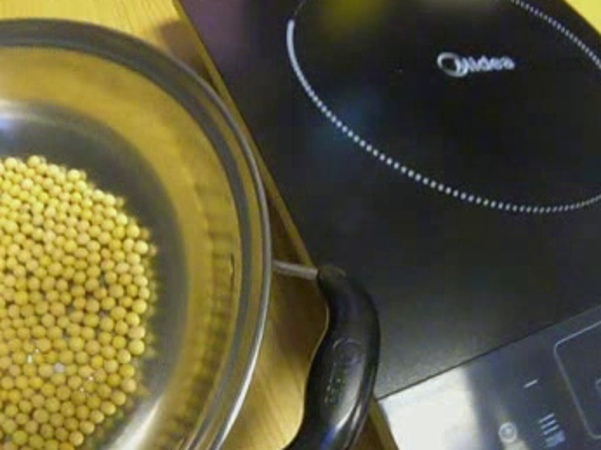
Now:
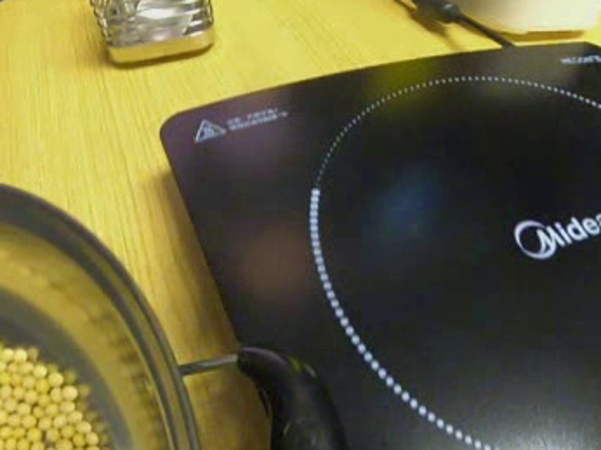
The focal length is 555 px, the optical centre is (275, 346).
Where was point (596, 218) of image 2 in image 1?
[501, 58]
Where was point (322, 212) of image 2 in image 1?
[295, 38]
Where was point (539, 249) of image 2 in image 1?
[455, 70]
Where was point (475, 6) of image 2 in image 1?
out of view
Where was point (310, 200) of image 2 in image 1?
[286, 31]
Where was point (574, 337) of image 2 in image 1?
[479, 126]
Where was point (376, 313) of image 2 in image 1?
[333, 95]
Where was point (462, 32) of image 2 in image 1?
out of view
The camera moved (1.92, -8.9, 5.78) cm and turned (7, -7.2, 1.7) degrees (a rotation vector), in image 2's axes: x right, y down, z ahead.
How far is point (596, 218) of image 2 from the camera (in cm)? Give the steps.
Match in image 1: (501, 58)
Lens distortion: too large to triangulate
Depth by eye ≈ 18.9 cm
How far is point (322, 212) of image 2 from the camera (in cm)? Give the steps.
Match in image 1: (295, 38)
Lens distortion: too large to triangulate
Depth by eye ≈ 19.4 cm
